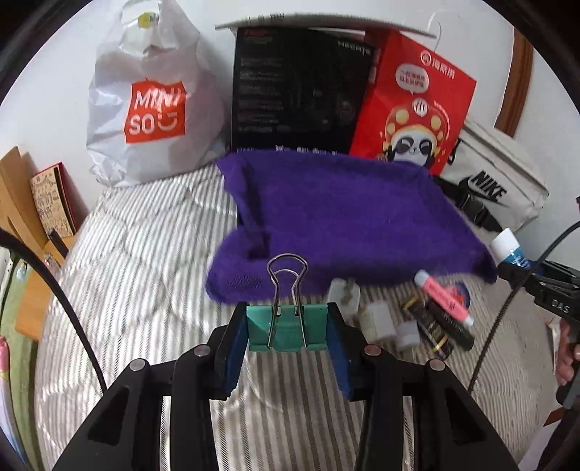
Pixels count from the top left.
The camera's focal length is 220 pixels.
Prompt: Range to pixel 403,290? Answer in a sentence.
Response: The distance between the lens and pixel 403,290 is 21.5 centimetres.

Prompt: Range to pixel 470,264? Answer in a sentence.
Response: The distance between the lens and pixel 470,264 is 22.7 centimetres.

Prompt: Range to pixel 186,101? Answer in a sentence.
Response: The distance between the lens and pixel 186,101 is 19.9 centimetres.

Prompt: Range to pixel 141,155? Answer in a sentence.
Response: The distance between the lens and pixel 141,155 is 23.9 centimetres.

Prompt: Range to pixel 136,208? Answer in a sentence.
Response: The distance between the lens and pixel 136,208 is 25.1 centimetres.

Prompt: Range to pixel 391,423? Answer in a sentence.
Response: The distance between the lens and pixel 391,423 is 4.1 centimetres.

